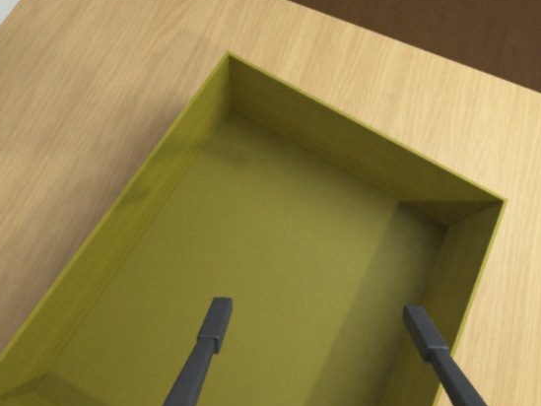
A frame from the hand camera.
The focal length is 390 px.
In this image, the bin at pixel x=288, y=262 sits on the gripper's left.
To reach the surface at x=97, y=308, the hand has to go left.
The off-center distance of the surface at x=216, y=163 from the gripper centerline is 8 cm to the left.
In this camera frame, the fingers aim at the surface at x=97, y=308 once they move down.
